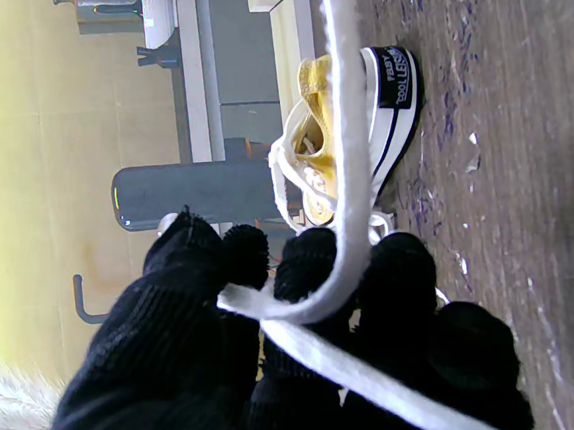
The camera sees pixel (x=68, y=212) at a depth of 17.6 inches.
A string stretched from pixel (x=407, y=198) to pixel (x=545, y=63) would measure 4.4 inches.
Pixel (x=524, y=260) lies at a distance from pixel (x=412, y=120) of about 4.0 inches.
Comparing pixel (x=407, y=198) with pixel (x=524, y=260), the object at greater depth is pixel (x=407, y=198).
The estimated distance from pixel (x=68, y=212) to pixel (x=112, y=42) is 9.3 inches.
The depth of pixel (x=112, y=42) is 19.6 inches.
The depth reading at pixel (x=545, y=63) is 4.6 inches.
